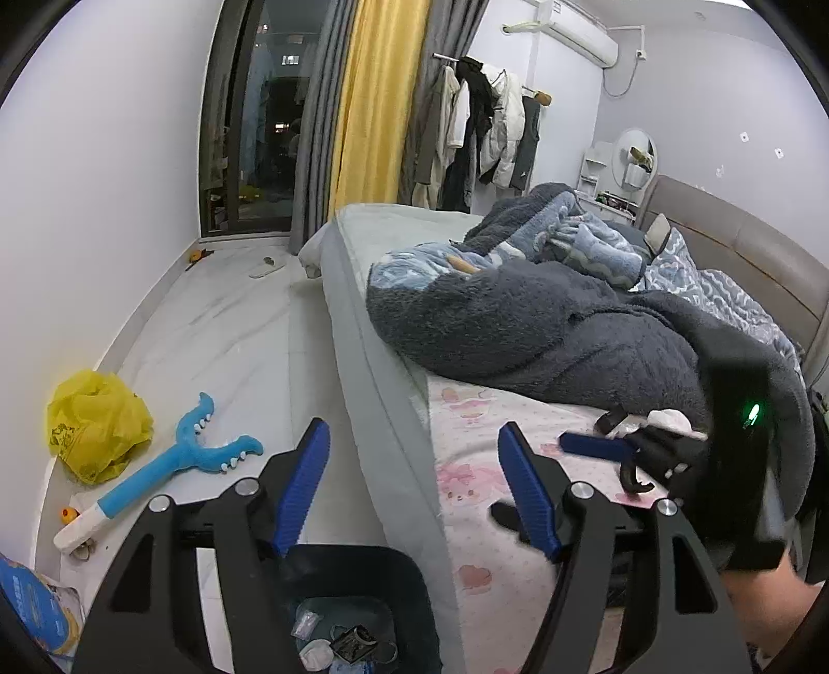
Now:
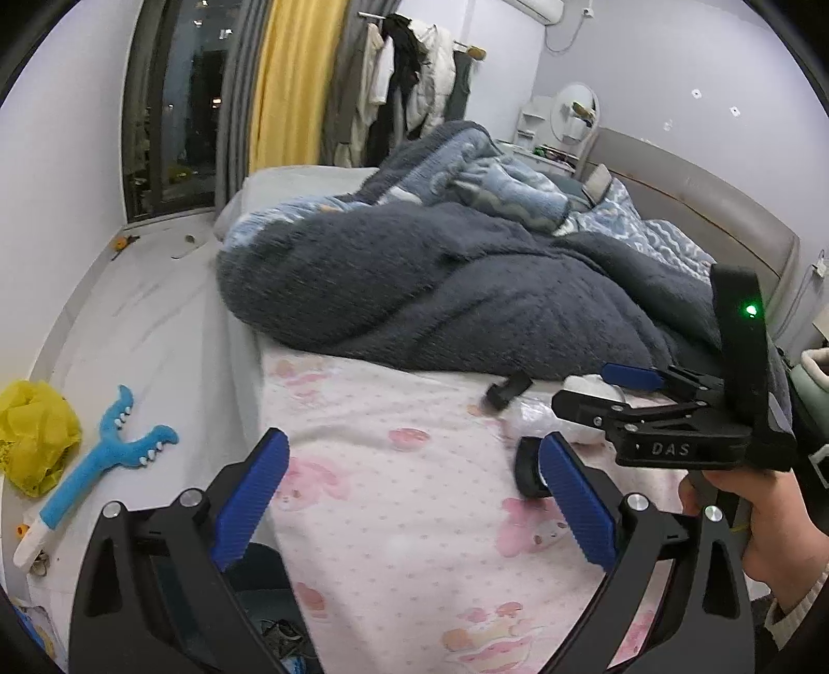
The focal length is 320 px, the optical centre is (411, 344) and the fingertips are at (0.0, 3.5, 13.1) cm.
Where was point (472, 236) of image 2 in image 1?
[581, 296]
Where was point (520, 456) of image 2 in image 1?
[623, 465]
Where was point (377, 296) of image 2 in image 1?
[531, 343]
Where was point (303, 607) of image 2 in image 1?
[460, 588]
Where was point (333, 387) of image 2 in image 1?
[492, 411]
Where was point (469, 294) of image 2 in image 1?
[588, 345]
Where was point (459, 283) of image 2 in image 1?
[580, 336]
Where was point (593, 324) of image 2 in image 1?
[668, 371]
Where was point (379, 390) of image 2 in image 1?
[526, 415]
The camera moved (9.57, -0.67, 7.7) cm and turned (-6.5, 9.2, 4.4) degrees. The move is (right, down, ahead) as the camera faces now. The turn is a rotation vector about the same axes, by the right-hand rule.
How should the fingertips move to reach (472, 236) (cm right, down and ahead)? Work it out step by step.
Match in image 1: (581, 296)
Lens distortion: too large to triangulate
Depth: about 34.0 cm
Right of the camera: about 6.8 cm
Down from the camera: about -12.0 cm
From the fingertips = (right, down, depth) - fingertips = (6.8, -12.0, 34.0) - (0.0, 3.5, 13.1) = (6.8, -15.5, 20.9) cm
Would the fingertips close on that exact spot? no
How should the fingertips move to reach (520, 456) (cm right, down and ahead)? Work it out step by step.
Match in image 1: (623, 465)
Lens distortion: too large to triangulate
Depth: about 21.0 cm
Right of the camera: about 7.8 cm
Down from the camera: about 8.0 cm
From the fingertips = (right, down, depth) - fingertips = (7.8, 8.0, 21.0) - (0.0, 3.5, 13.1) = (7.8, 4.5, 7.9) cm
Would the fingertips close on that exact spot? no
